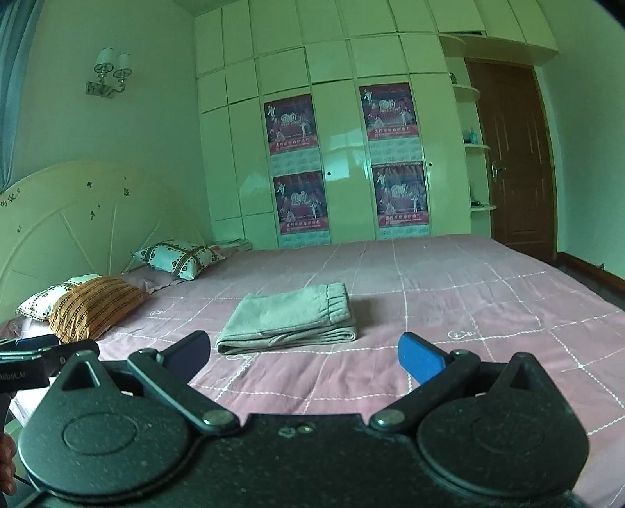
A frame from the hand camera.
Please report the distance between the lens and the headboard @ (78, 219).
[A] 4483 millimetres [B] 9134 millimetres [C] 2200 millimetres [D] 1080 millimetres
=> [D] 1080 millimetres
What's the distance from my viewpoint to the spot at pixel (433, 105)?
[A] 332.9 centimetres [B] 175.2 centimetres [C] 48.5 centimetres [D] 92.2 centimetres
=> [B] 175.2 centimetres
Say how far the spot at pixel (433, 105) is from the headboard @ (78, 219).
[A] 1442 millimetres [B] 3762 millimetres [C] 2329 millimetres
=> [C] 2329 millimetres
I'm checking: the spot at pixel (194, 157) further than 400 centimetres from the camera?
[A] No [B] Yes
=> [A] No
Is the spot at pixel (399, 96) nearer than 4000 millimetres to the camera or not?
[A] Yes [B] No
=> [A] Yes
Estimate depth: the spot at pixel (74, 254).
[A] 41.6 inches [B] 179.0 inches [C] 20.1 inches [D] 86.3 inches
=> [A] 41.6 inches
